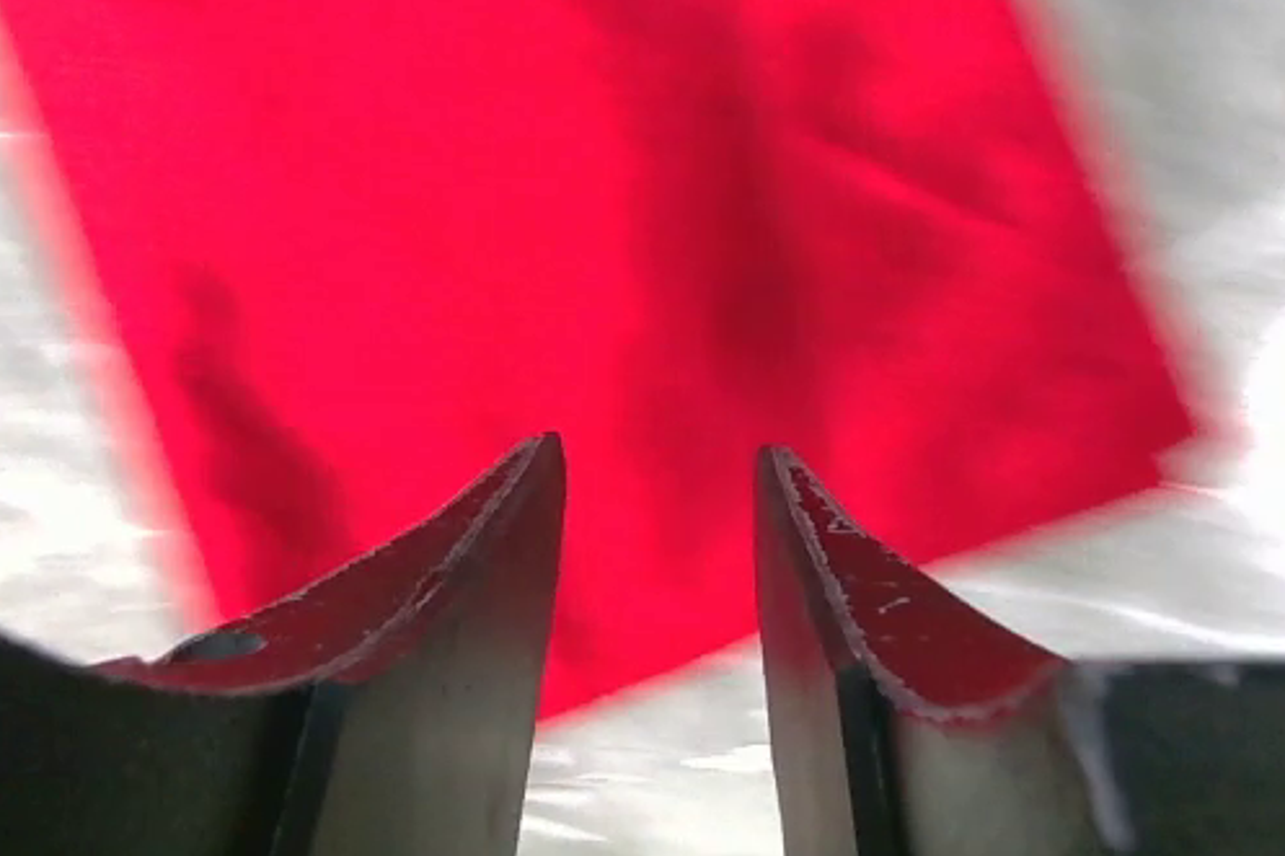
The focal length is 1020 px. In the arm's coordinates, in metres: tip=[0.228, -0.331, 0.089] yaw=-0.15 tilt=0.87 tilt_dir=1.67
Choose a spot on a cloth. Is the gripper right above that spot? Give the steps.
Cloth: at (508, 84)
Going straight down, the gripper lands at: (770, 418)
Gap right in the image ≈ -0.061 m
Gap up in the image ≈ 0.075 m
Image right, in the arm's axes = (cos(yaw), sin(yaw)) = (cos(-0.15), sin(-0.15)) = (0.989, -0.149)
Image up, in the arm's axes = (-sin(yaw), cos(yaw)) = (0.149, 0.989)
Move = gap right · image right + gap up · image up = -0.061 · (0.989, -0.149) + 0.075 · (0.149, 0.989) = (-0.049, 0.083) m
Goal = tip + move = (0.228, -0.331) + (-0.049, 0.083) = (0.179, -0.248) m
Length of the move = √((-0.049)² + 0.083²) = 0.096 m
Lined up (within 0.02 m)? 0.096 ≥ 0.02, so no
